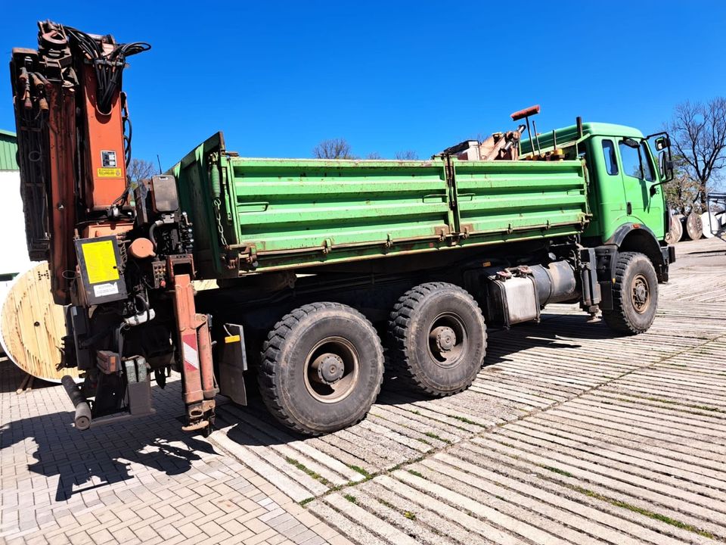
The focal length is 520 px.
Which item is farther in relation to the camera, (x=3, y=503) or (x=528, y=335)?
(x=528, y=335)

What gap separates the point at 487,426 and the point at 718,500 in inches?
75.5

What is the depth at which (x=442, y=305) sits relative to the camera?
5754 millimetres

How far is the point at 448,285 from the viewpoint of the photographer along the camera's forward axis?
19.4 ft

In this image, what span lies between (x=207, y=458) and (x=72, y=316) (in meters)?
2.01

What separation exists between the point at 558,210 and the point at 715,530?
4.82 metres

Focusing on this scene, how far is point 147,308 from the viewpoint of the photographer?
457 centimetres

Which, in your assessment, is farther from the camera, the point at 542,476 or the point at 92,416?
the point at 92,416

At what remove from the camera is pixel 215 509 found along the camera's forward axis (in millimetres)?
3711

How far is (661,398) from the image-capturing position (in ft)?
17.1

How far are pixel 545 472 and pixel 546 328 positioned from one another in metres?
6.04

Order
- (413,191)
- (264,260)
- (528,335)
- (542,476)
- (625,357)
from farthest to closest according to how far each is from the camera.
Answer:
(528,335) > (625,357) > (413,191) > (264,260) > (542,476)

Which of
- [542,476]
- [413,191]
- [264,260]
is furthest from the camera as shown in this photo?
[413,191]

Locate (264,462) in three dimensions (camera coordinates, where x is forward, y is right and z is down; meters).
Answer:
(4.47, -0.85, 1.64)

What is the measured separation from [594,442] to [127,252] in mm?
4286

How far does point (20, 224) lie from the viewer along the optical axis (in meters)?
12.7

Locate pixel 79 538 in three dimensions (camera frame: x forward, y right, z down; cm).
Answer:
(350, -192, 180)

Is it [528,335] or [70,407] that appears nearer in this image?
[70,407]

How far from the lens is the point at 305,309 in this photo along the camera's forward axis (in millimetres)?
4891

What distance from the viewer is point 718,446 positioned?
13.3ft

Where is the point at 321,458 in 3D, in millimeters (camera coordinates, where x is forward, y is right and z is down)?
(4457, -355, 1597)

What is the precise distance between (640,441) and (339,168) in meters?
3.58

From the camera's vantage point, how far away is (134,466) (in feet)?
15.5
